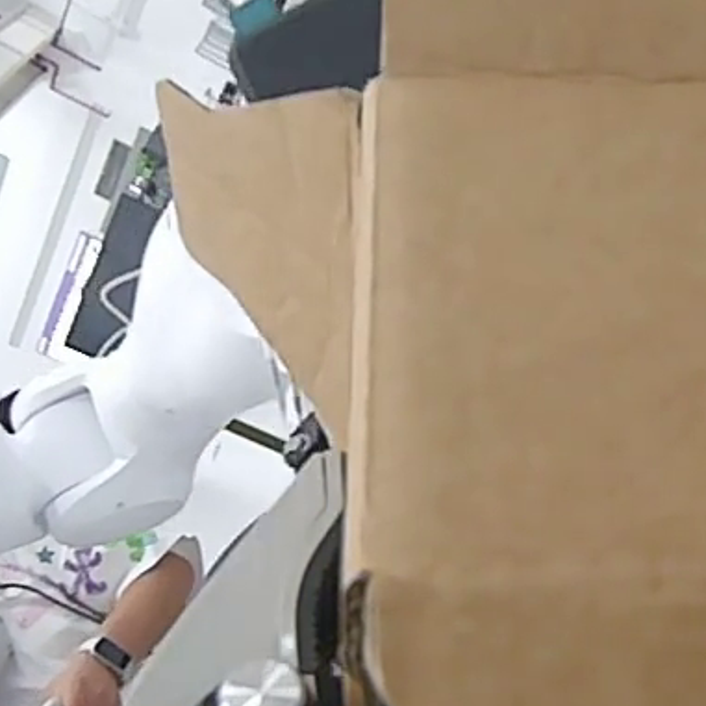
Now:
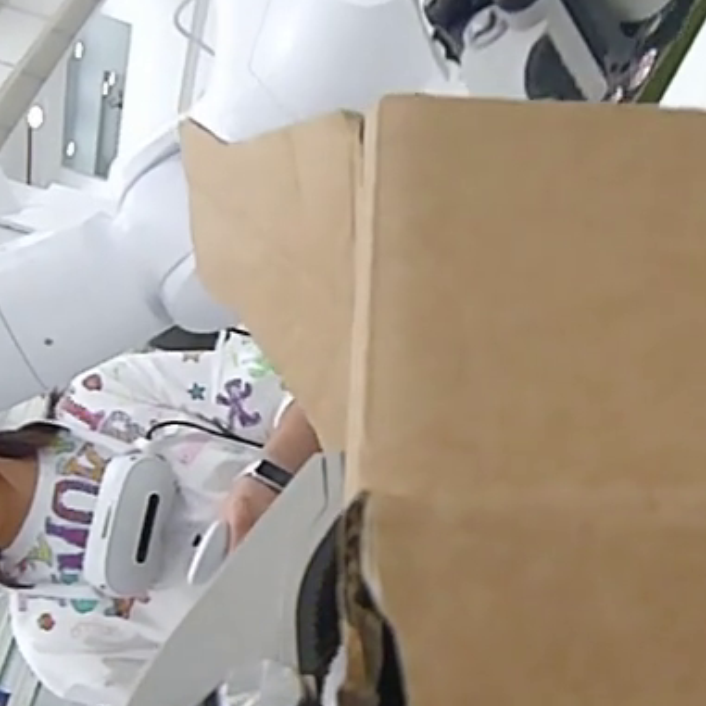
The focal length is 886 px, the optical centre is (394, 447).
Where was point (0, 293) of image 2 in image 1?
out of view
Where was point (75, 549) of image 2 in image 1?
out of view
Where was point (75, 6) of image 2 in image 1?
out of view
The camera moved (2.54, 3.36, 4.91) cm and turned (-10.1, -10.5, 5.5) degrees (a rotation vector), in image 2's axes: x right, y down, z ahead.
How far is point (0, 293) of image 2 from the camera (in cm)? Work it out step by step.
Match in image 1: out of view, so can't triangulate
Depth by eye ≈ 50.1 cm
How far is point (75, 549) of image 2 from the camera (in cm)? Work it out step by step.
Match in image 1: out of view, so can't triangulate
Depth by eye ≈ 96.6 cm
